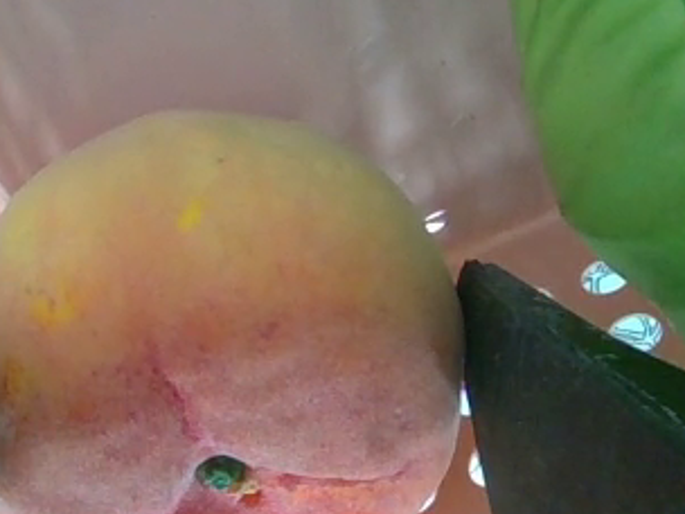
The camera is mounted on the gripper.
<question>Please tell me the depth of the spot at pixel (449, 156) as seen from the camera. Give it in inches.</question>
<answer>7.7in</answer>
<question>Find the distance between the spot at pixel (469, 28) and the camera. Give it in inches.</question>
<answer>7.1in</answer>
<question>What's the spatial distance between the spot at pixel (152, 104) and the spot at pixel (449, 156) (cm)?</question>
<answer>6.0cm</answer>
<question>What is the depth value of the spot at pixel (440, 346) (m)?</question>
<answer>0.134m</answer>
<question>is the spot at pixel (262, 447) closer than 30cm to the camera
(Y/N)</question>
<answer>Y</answer>
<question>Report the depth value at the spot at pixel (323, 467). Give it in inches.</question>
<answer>5.1in</answer>
